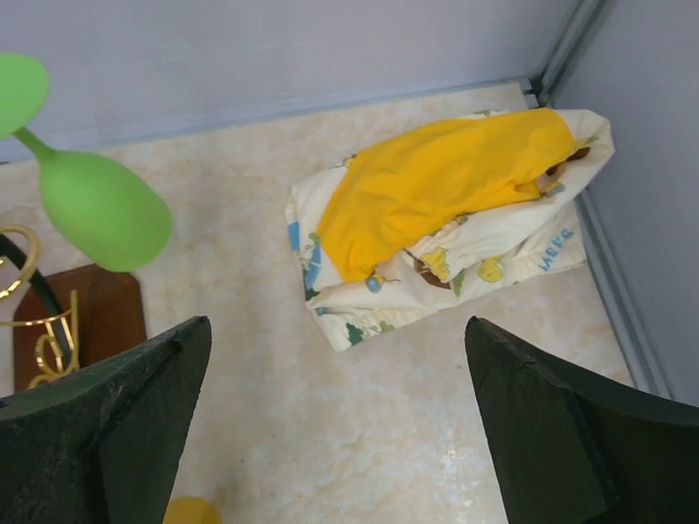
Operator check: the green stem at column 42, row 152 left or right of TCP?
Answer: The answer is left.
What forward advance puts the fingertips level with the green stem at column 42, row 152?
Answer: 17 cm more.
